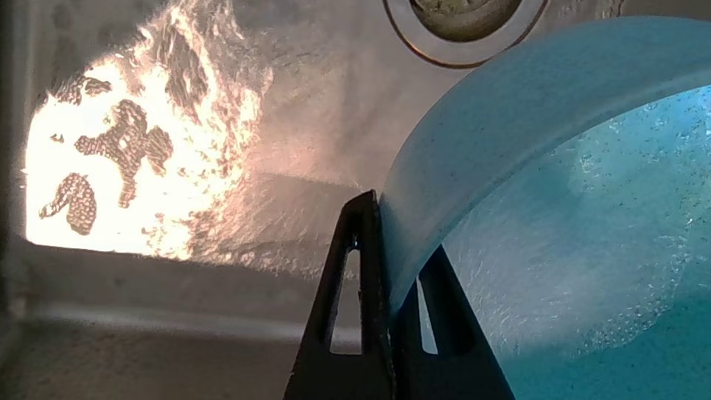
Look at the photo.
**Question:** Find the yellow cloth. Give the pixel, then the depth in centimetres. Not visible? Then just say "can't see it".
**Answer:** can't see it

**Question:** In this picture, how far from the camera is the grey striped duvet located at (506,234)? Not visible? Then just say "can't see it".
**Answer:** can't see it

